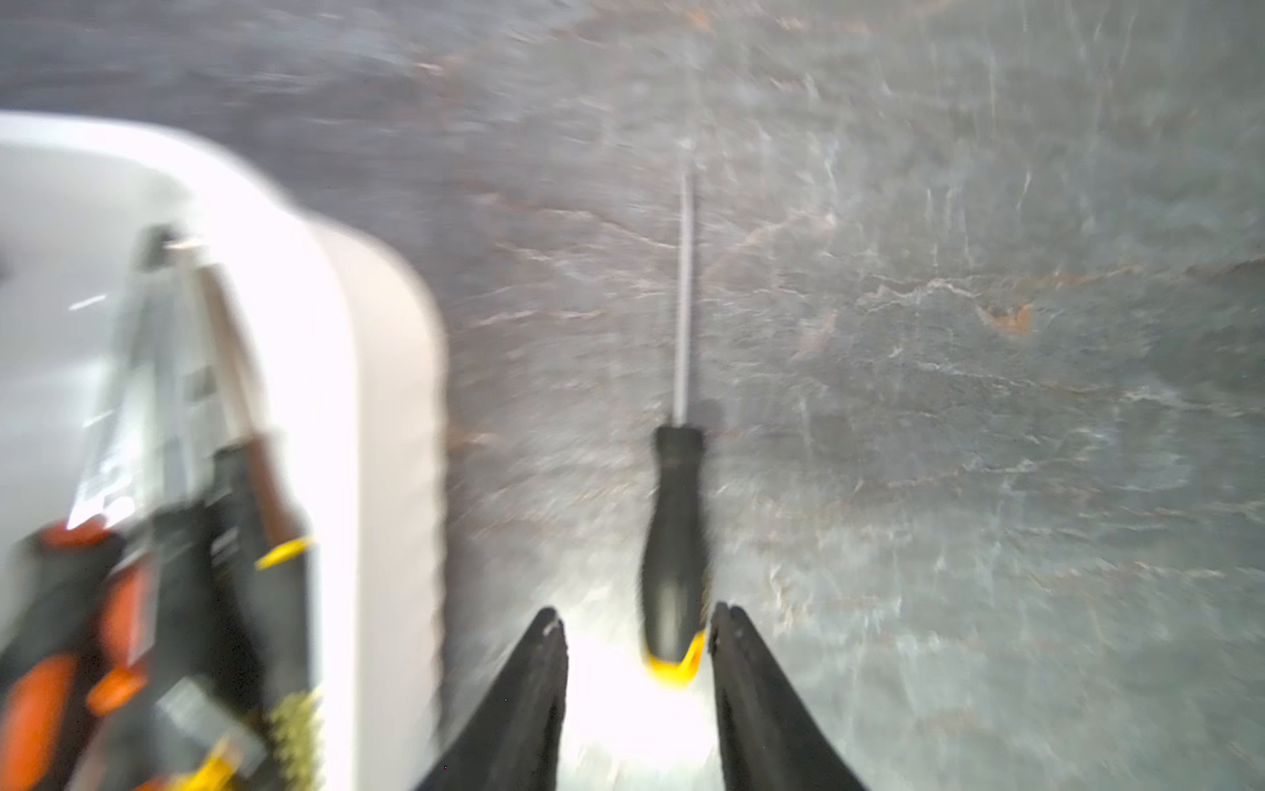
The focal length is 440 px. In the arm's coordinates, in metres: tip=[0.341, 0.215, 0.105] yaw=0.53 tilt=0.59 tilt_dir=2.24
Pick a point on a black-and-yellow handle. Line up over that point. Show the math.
Black-and-yellow handle: at (674, 564)
Spot straight below the gripper: (652, 560)
Offset right in the image ≈ 0.008 m
Offset up in the image ≈ -0.001 m
Image right, in the arm's axes = (cos(yaw), sin(yaw)) = (cos(0.53), sin(0.53)) = (0.863, 0.506)
Image up, in the arm's axes = (-sin(yaw), cos(yaw)) = (-0.506, 0.863)
Move = offset right × image right + offset up × image up = 0.008 × (0.863, 0.506) + (-0.001) × (-0.506, 0.863) = (0.007, 0.003) m
Target = tip + move = (0.341, 0.215) + (0.007, 0.003) = (0.348, 0.218) m
Length of the move = √(0.007² + 0.003²) = 0.008 m
Lined up already (within 0.02 m)? 0.008 < 0.02, so yes
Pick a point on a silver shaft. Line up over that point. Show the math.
Silver shaft: at (687, 171)
Spot straight below the gripper: (652, 560)
Offset right in the image ≈ 0.014 m
Offset up in the image ≈ 0.151 m
Image right, in the arm's axes = (cos(yaw), sin(yaw)) = (cos(0.53), sin(0.53)) = (0.863, 0.506)
Image up, in the arm's axes = (-sin(yaw), cos(yaw)) = (-0.506, 0.863)
Move = offset right × image right + offset up × image up = 0.014 × (0.863, 0.506) + 0.151 × (-0.506, 0.863) = (-0.064, 0.137) m
Target = tip + move = (0.341, 0.215) + (-0.064, 0.137) = (0.277, 0.352) m
Length of the move = √((-0.064)² + 0.137²) = 0.151 m
Lined up already (within 0.02 m)? 0.151 ≥ 0.02, so no
